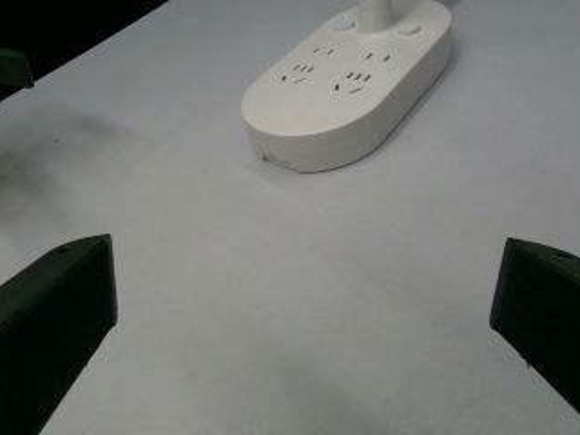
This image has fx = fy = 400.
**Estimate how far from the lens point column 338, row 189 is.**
9.3 in.

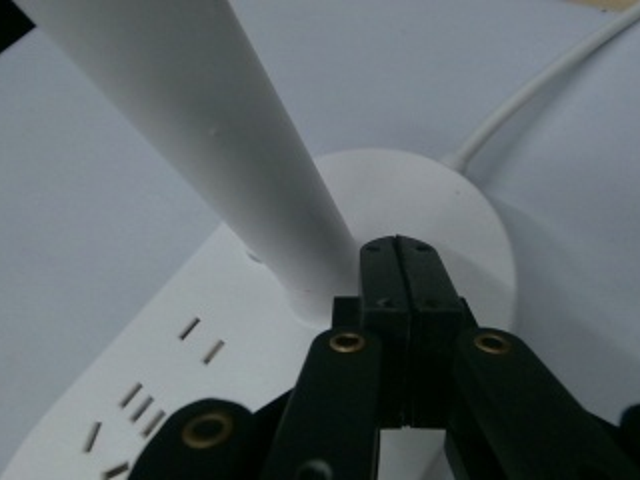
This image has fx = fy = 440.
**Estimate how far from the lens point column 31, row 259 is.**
9.0 in.

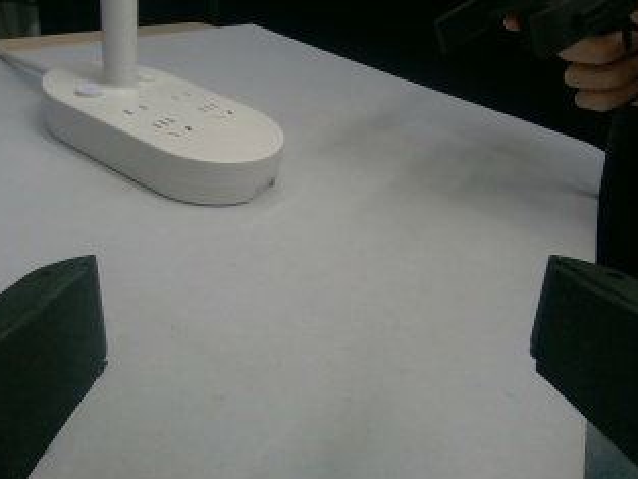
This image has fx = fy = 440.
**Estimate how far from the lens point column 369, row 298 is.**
9.1 in.

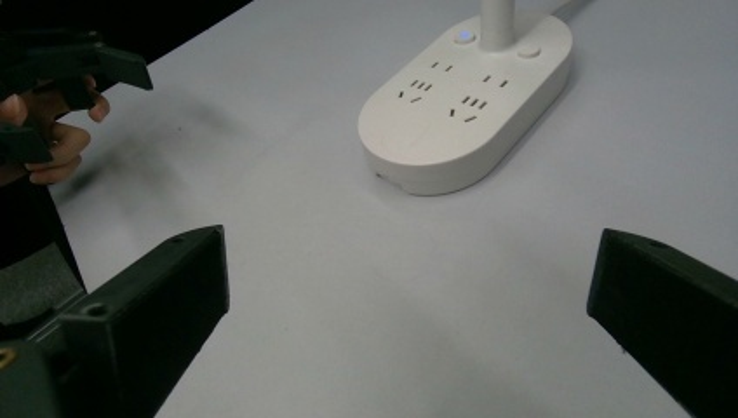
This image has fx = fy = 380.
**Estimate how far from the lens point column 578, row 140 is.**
9.5 in.

